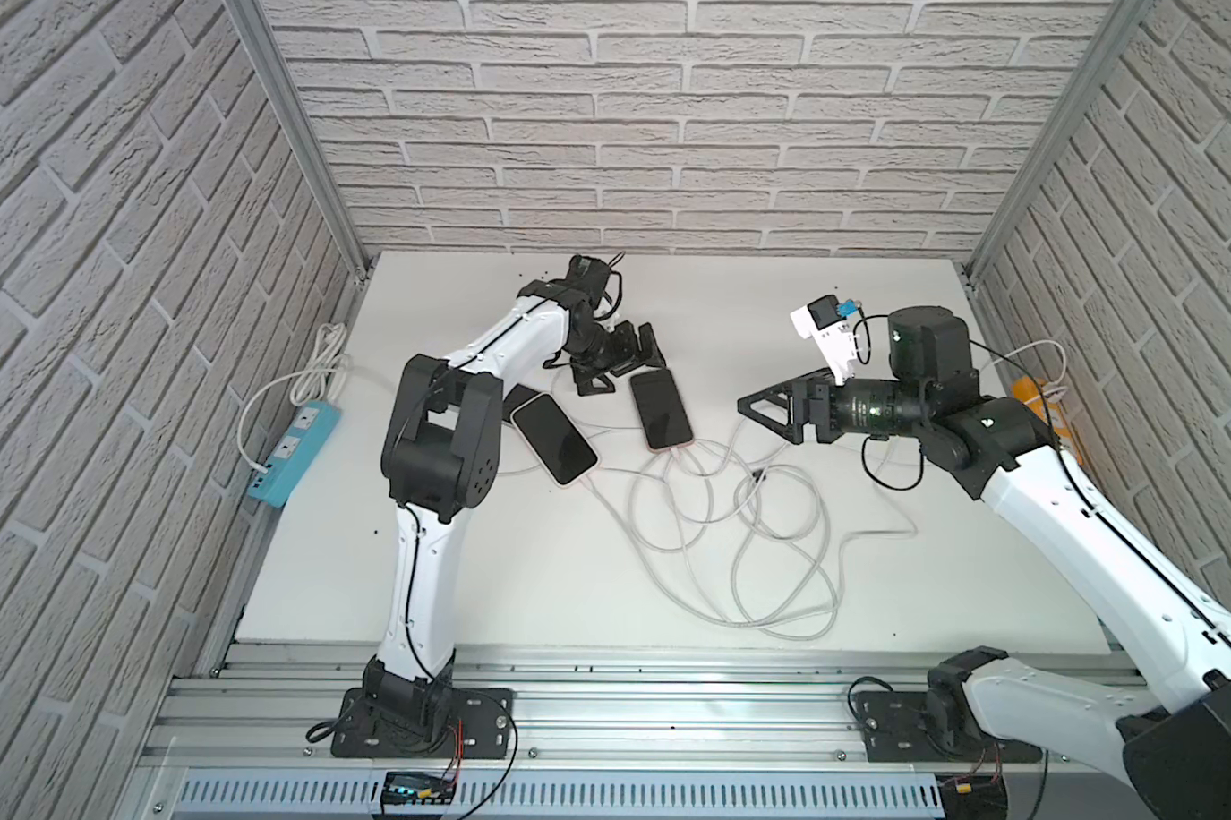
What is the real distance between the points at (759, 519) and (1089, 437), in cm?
51.5
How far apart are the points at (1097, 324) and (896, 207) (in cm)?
36.7
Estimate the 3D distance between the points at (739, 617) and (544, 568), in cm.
26.8
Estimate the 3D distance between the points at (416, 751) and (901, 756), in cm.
53.7
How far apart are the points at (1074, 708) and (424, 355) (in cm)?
62.4
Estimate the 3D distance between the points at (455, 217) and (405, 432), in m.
0.675
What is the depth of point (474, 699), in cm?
76.1
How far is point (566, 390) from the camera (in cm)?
105.7
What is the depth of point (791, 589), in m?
0.852
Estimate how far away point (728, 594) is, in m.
0.849
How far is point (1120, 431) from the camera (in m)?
0.900
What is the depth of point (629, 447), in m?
0.981
